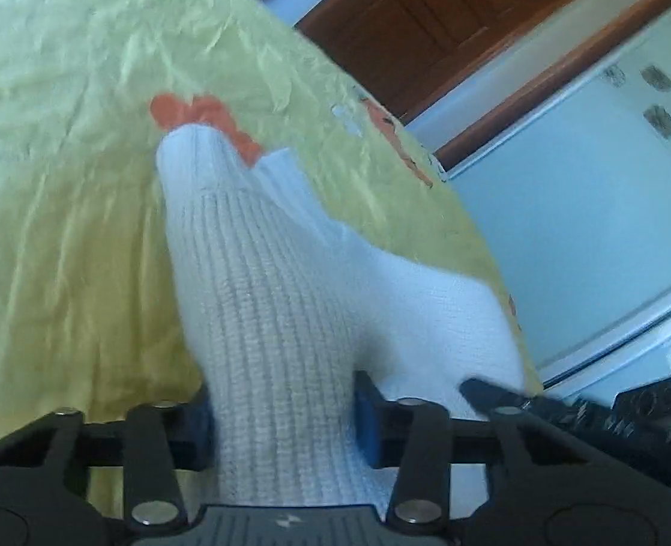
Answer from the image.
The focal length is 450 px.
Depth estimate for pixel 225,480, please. 10.8 cm
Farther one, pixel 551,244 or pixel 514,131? Pixel 514,131
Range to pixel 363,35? 206.9 cm
